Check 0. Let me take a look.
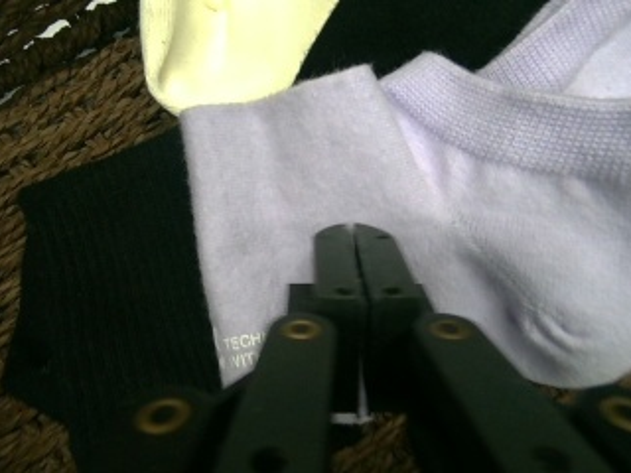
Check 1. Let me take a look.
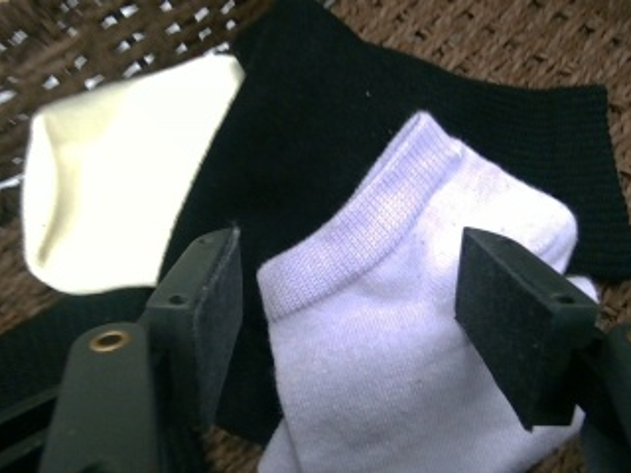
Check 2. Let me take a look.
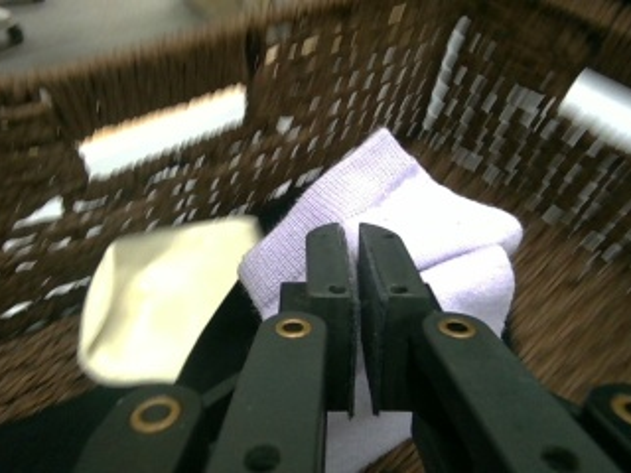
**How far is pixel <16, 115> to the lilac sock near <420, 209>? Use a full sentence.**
The real-world distance between pixel <16, 115> and the lilac sock near <420, 209> is approximately 0.136 metres.

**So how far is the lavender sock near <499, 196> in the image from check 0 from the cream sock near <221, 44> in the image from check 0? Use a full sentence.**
A string stretched from the lavender sock near <499, 196> in the image from check 0 to the cream sock near <221, 44> in the image from check 0 would measure 0.093 metres.

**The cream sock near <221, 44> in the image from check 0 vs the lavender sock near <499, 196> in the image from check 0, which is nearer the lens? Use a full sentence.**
Of the cream sock near <221, 44> in the image from check 0 and the lavender sock near <499, 196> in the image from check 0, the one in front from the camera's view is the lavender sock.

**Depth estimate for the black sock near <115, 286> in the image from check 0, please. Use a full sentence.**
The camera sees the black sock near <115, 286> in the image from check 0 at a depth of 0.107 metres.

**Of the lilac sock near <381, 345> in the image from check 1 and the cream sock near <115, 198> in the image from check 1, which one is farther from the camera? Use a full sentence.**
Between the cream sock near <115, 198> in the image from check 1 and the lilac sock near <381, 345> in the image from check 1, the more distant from the lens is the cream sock.

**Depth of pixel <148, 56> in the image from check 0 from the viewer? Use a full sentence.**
The camera sees pixel <148, 56> in the image from check 0 at a depth of 0.125 metres.

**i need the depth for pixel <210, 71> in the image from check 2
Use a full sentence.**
The distance from the camera to pixel <210, 71> in the image from check 2 is 0.177 metres.

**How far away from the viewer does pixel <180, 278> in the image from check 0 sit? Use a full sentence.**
Pixel <180, 278> in the image from check 0 has a depth from the camera of 0.108 metres.

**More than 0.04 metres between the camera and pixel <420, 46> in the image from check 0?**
yes

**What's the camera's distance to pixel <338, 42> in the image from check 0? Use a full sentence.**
Pixel <338, 42> in the image from check 0 lies at roughly 0.109 metres from the camera.

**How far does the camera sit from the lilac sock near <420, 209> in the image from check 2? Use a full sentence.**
The distance from the camera to the lilac sock near <420, 209> in the image from check 2 is 0.131 metres.

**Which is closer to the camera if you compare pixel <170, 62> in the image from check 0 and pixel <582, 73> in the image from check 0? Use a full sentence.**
Measured from the camera, the closer of pixel <170, 62> in the image from check 0 and pixel <582, 73> in the image from check 0 is pixel <582, 73> in the image from check 0.

